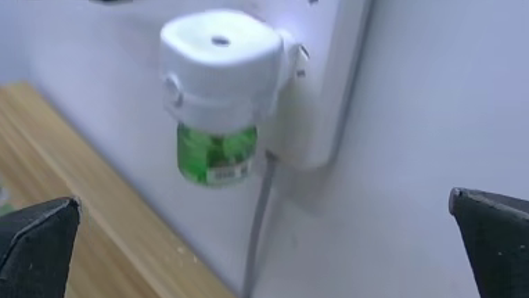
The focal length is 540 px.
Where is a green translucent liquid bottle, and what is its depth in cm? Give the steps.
Location: (213, 161)
Edges: (177, 155), (252, 157)
Span in the image = sqrt((252 - 177)**2 + (157 - 155)**2) = 75 px
Real span ~ 3.9 cm
Distance = focal length * real span / span in the image = 540 * 3.9 / 75 = 28.1 cm
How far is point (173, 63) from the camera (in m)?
0.254
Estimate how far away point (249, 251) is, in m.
0.468
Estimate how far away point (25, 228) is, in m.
0.081
